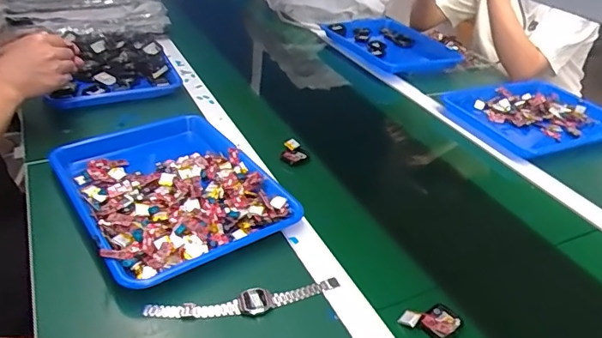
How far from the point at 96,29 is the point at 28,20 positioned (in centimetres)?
13.4

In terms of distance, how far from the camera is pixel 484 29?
131.2cm

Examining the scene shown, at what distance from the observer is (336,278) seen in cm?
56.9

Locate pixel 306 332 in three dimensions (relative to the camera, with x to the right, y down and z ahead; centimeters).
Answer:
(0.6, 17.2, 50.7)

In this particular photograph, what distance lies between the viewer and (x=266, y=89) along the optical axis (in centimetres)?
177.3

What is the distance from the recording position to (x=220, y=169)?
713 mm

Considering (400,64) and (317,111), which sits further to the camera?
(317,111)

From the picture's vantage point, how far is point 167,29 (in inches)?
45.70

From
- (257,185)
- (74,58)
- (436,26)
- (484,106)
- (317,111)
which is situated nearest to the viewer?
(257,185)

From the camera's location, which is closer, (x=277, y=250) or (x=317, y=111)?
(x=277, y=250)

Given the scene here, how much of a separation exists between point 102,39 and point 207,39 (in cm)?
53.8

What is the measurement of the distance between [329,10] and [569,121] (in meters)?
0.698

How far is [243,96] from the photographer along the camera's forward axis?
1.761 m

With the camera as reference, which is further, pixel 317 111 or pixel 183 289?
pixel 317 111

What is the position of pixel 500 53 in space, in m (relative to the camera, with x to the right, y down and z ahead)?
(0.448, -0.259, 1.083)

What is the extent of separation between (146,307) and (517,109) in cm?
78.1

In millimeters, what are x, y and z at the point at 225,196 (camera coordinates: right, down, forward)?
(-102, 37, 657)

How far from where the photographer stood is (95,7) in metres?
1.062

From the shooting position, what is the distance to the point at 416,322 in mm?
523

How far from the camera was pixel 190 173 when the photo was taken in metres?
0.689

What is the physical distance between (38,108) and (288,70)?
79.6 centimetres

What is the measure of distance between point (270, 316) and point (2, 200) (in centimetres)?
54.4

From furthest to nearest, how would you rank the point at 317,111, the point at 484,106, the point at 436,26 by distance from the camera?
the point at 317,111
the point at 436,26
the point at 484,106
